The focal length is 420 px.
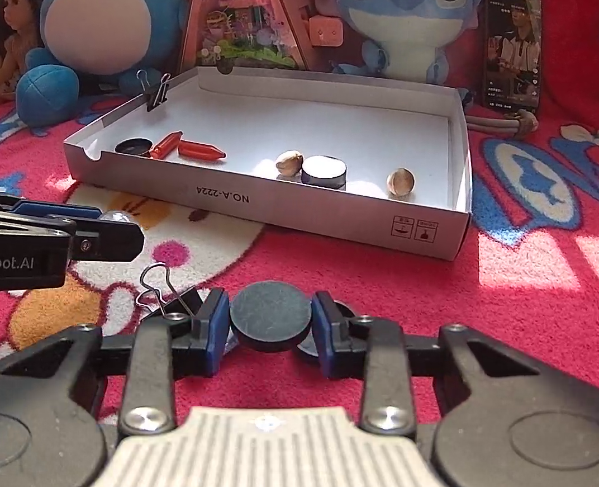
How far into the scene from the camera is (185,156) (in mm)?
337

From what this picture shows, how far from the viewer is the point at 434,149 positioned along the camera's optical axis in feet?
1.146

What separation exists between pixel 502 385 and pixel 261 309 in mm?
89

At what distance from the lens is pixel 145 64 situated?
46.8 centimetres

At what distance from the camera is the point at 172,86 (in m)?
0.420

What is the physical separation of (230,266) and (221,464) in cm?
19.5

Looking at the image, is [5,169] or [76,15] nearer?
[5,169]

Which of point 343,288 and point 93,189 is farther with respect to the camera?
point 93,189

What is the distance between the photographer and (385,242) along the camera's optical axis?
0.249m

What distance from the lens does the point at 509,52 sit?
0.420 m

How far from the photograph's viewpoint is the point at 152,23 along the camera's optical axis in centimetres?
42.9

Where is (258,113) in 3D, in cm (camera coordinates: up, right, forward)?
(13.3, -4.1, 41.0)

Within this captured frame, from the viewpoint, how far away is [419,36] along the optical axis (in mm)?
381

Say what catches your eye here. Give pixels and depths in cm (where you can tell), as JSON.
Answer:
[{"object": "phone", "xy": [512, 47], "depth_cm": 41.7}, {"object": "black round lid", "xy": [271, 316], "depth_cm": 13.7}, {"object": "black binder clip", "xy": [186, 302]}]

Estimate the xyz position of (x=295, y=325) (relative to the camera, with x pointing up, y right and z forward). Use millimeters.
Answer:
(-27, -1, 134)

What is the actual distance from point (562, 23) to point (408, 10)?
0.754 feet

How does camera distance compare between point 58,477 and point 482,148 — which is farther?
point 482,148

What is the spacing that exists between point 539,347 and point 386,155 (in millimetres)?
208
